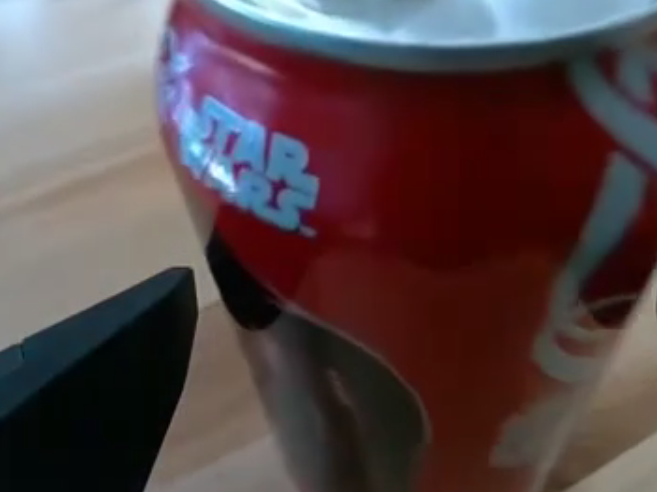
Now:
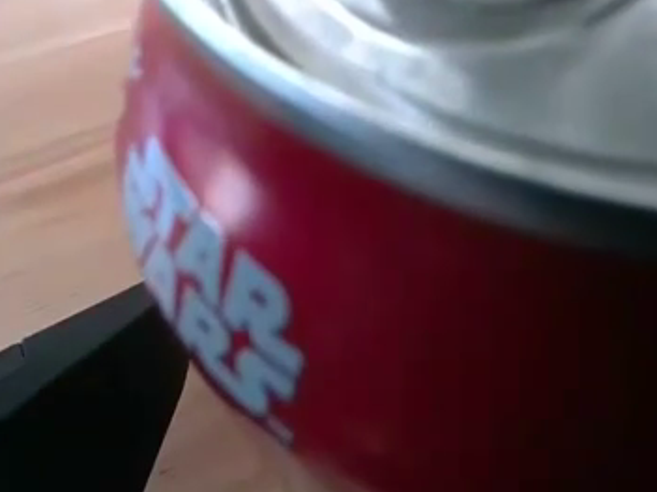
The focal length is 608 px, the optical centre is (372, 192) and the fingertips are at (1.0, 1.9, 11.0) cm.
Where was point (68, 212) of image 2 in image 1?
[74, 210]
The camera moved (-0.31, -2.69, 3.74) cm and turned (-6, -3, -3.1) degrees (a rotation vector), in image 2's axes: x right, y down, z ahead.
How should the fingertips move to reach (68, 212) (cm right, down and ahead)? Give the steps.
In image 1: (74, 210)
Lens distortion: small
Corrected for the turn = (74, 210) rotated by (6, 3, 3.1) degrees = (113, 132)
Shift in y = 132 - 212 = -80 px
Pixels from centre = 132 - 192 = -60 px
Depth = (focal length * move down - pixels from centre * move ahead) / shift = (608 * (-2.69) - (-60) * 3.74) / (-80) = (-1635.52 - (-224.4)) / (-80) = -1411.12 / (-80) = 17.6 cm
Right of the camera = (x - centre x) * depth / focal length = (68 - 372) * 17.6 / 608 = -8.8 cm
Down from the camera = (y - centre y) * depth / focal length = (212 - 192) * 17.6 / 608 = 0.6 cm
From the fingertips = (right, down, depth) - fingertips = (-8.8, 0.6, 17.6) - (1.0, 1.9, 11.0) = (-9.8, -1.3, 6.6) cm
Between the fingers? no
